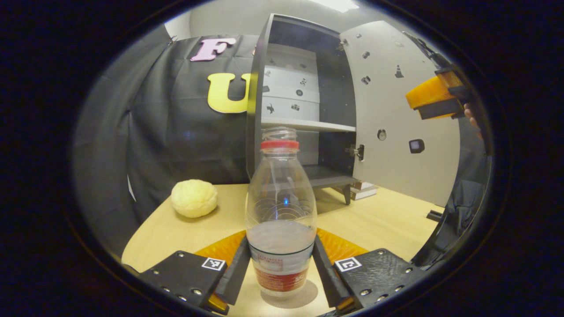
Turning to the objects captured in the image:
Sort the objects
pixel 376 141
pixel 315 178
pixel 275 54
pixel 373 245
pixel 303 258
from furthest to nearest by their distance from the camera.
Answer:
pixel 275 54, pixel 315 178, pixel 376 141, pixel 373 245, pixel 303 258

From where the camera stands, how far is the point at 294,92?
0.640 metres

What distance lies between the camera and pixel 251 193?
10.9 cm

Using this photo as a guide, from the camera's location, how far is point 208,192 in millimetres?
405

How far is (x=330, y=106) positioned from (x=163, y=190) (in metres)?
1.072

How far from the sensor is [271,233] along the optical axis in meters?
0.096

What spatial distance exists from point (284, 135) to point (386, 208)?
60.6 cm

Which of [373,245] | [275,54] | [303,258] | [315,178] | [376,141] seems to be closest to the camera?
[303,258]

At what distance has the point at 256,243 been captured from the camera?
0.322 ft

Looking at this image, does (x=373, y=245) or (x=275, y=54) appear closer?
(x=373, y=245)

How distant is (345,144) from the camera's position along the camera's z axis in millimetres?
520

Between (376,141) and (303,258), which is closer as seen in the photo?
(303,258)

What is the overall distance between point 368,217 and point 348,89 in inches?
22.76

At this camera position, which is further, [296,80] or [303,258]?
[296,80]

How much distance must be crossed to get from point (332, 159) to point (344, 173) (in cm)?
10.8

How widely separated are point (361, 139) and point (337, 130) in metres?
0.101

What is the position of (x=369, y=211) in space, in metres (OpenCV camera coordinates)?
(0.345, 0.224, 0.437)

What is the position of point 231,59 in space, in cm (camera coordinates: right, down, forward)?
(-33.0, -75.9, 64.5)

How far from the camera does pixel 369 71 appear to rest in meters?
0.327

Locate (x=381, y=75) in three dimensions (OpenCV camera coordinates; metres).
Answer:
(0.328, -0.318, 0.285)

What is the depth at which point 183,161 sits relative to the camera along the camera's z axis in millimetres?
630

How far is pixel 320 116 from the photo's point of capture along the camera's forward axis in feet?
2.289

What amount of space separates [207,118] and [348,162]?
0.711m
